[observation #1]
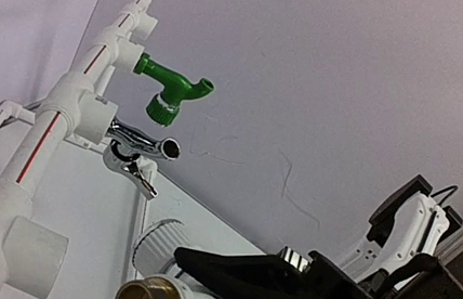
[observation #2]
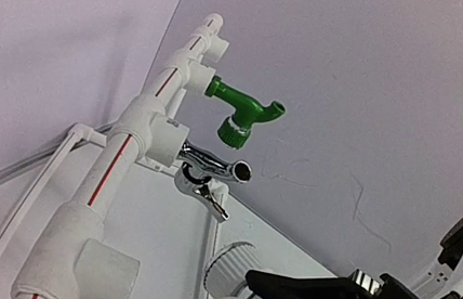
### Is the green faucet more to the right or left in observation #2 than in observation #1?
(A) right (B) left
A

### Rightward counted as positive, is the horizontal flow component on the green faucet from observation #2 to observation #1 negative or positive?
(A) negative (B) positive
A

